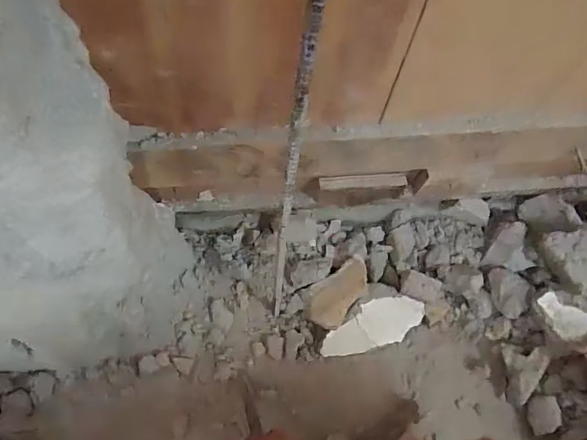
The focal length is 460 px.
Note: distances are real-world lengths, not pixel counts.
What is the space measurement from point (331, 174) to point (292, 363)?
292 mm

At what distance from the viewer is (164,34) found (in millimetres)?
415

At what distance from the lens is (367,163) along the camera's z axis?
61.7cm

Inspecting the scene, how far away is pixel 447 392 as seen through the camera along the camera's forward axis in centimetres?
70.9

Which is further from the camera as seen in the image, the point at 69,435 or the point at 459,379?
the point at 459,379

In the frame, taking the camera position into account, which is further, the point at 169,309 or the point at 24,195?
the point at 169,309

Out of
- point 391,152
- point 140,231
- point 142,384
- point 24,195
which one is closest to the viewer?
point 24,195

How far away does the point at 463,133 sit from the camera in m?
0.579

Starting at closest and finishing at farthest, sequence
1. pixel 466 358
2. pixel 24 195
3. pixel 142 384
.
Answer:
pixel 24 195 < pixel 142 384 < pixel 466 358

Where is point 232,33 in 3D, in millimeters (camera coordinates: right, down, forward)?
(-56, -172, 425)

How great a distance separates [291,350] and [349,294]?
0.121m

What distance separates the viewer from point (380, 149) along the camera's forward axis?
59.2cm

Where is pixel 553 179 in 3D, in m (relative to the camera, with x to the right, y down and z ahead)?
(0.406, -0.063, 0.736)

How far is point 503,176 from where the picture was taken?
69.8cm

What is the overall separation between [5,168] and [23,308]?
0.257 meters

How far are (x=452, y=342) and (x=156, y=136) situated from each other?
55.1cm

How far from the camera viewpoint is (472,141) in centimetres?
59.5

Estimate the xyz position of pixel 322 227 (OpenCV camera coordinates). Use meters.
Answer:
(0.049, 0.013, 0.769)

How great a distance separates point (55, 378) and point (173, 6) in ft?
1.752

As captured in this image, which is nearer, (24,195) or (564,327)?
(24,195)

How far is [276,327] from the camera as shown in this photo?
0.708 m

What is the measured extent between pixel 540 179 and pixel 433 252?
0.656 ft

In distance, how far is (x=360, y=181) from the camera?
661mm
